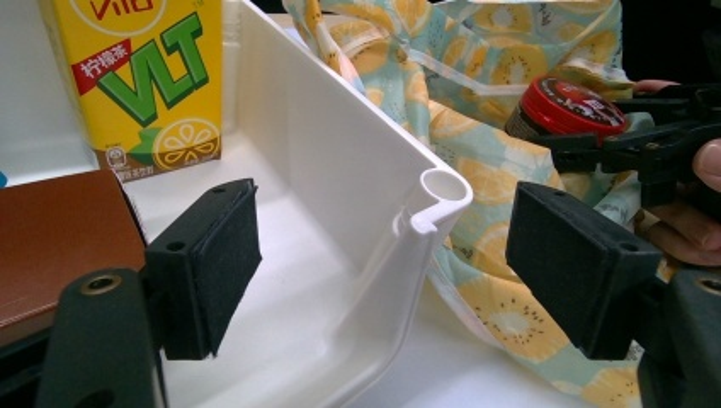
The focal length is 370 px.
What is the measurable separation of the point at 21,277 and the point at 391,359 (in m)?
0.113

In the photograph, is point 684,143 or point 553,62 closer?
point 684,143

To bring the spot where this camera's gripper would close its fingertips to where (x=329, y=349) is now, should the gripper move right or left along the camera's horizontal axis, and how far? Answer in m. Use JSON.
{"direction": "left", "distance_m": 0.023}

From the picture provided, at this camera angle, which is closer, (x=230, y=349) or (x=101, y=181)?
(x=101, y=181)

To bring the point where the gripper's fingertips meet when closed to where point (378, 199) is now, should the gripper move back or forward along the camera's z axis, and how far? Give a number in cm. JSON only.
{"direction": "forward", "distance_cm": 4.7}

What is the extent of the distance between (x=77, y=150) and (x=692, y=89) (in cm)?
37.6

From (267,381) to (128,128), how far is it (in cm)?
13.2

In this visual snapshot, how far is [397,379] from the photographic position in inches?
6.18

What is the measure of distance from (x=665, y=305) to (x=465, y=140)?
12.7 centimetres

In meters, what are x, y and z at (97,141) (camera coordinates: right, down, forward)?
(-0.122, -0.029, 0.170)

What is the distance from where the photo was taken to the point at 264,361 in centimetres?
14.9

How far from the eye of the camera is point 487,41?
0.273 m

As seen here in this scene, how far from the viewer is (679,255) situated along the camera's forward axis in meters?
0.216

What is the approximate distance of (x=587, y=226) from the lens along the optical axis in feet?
0.261

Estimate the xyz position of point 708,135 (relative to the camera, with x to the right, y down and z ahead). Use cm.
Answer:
(17.7, -3.5, 18.7)

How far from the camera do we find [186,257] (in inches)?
2.66

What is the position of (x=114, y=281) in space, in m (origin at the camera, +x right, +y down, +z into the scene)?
(-0.045, 0.014, 0.068)

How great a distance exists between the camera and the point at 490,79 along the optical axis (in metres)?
0.280

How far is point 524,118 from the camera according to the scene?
0.778ft

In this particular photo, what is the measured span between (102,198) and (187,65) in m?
0.084

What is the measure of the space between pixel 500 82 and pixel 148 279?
27.9cm

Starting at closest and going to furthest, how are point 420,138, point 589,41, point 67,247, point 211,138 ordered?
1. point 67,247
2. point 420,138
3. point 211,138
4. point 589,41

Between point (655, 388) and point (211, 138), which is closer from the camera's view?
point (655, 388)

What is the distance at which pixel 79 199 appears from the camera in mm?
116

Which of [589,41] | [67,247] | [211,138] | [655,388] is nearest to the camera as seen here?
[655,388]

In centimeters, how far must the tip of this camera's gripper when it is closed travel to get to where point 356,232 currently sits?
6.6

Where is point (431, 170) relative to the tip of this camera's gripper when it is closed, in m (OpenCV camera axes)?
(0.015, -0.019, 0.016)
